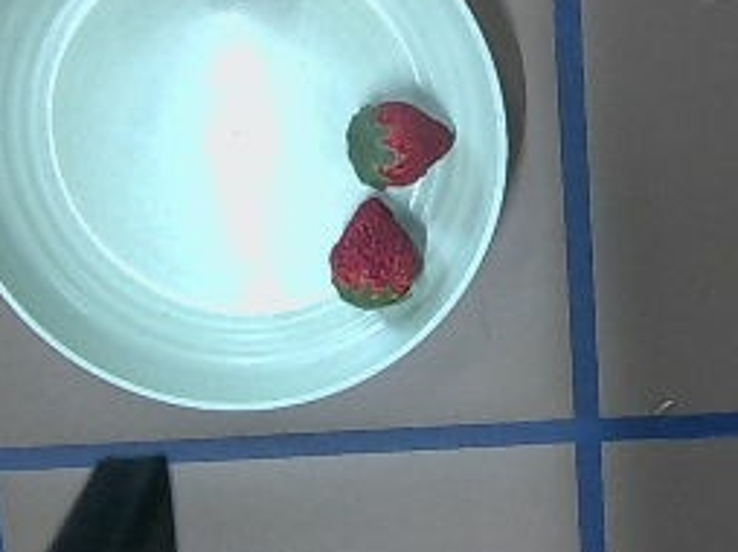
Query: Give your best guess for how wide the strawberry @ column 373, row 257 is. Roughly is fine.
Result: 0.03m
